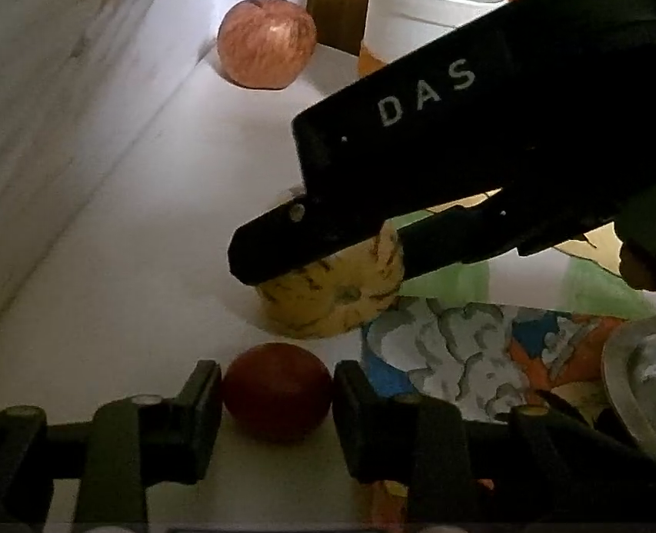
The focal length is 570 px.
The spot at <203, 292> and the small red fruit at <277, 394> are 2.7 in apart.
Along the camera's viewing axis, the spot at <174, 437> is 4.1 in out.
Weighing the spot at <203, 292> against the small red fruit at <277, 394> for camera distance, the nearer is the small red fruit at <277, 394>.
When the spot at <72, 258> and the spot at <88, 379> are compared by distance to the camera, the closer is the spot at <88, 379>.
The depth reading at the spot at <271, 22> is 12.9 in.
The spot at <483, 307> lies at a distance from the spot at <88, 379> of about 6.0 in.
